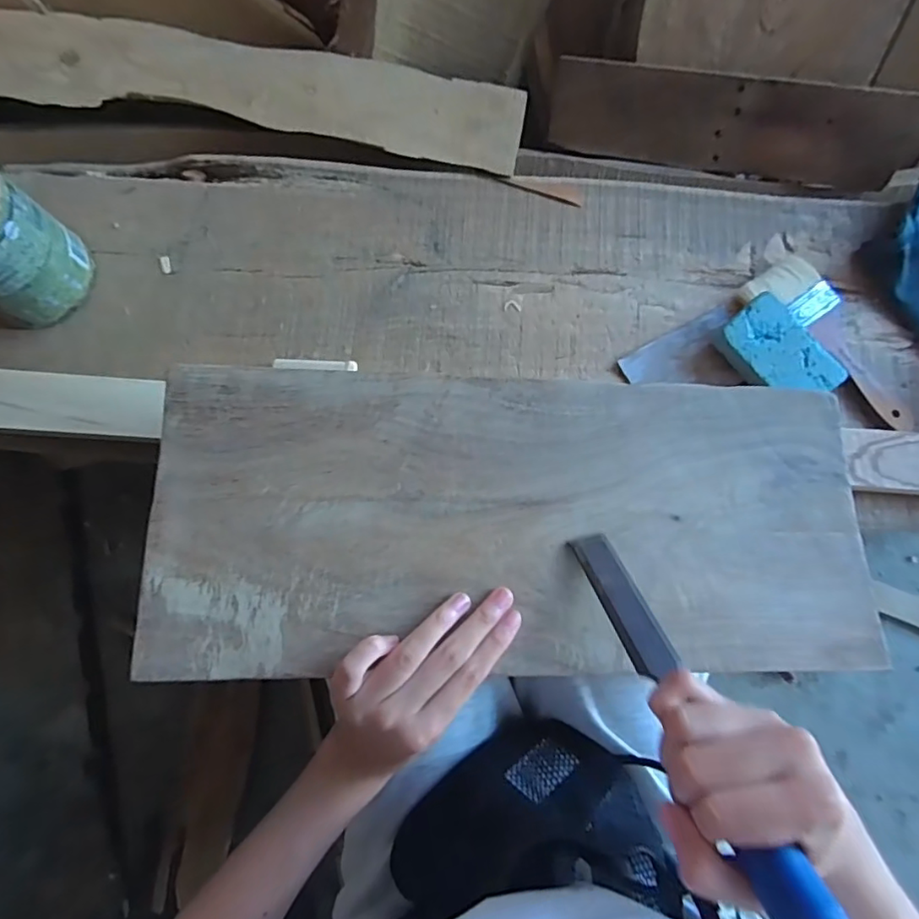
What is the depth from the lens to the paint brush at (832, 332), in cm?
49.6
